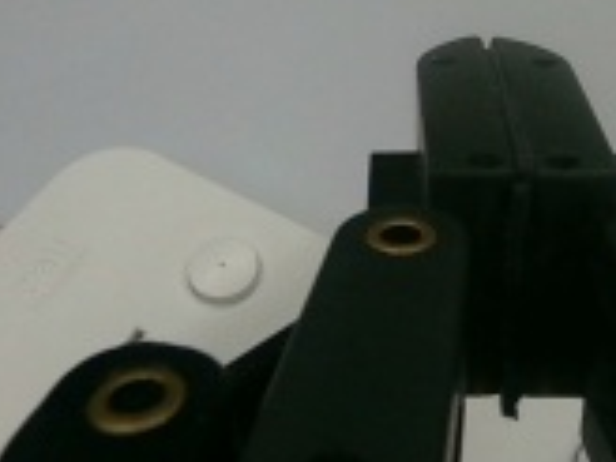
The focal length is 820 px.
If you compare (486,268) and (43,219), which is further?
(43,219)

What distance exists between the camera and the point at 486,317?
0.274 ft

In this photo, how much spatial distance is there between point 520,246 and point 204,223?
0.10 metres

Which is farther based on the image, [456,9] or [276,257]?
[456,9]

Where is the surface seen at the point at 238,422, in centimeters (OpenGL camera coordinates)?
(-0.5, -1.5, -6.7)

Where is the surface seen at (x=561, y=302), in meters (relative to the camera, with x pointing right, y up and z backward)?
(0.026, -0.007, -0.081)

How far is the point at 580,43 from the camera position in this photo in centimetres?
23.1

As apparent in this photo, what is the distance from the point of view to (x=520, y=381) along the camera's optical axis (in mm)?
87

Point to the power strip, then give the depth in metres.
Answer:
(92, 298), 0.169 metres

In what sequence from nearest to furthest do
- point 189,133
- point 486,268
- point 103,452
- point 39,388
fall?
point 103,452 → point 486,268 → point 39,388 → point 189,133

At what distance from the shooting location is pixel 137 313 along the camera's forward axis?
0.17 metres

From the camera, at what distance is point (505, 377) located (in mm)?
87

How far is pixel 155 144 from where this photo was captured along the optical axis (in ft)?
0.74

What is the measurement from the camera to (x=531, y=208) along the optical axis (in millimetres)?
78

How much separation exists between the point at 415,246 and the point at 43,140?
177 mm

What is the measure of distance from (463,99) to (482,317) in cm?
2.5

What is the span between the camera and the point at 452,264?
7.0cm

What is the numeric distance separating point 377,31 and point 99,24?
8.4 cm
